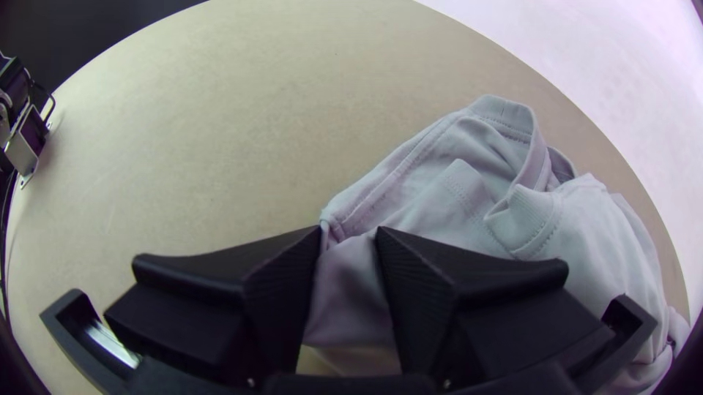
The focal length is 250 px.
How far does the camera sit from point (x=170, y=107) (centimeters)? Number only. 16.9
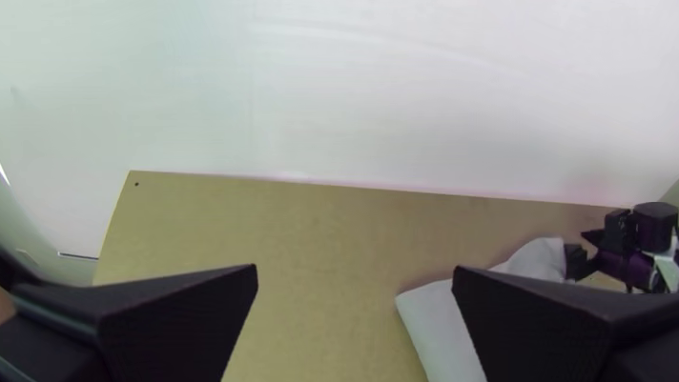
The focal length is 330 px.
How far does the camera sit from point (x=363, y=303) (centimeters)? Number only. 40.4
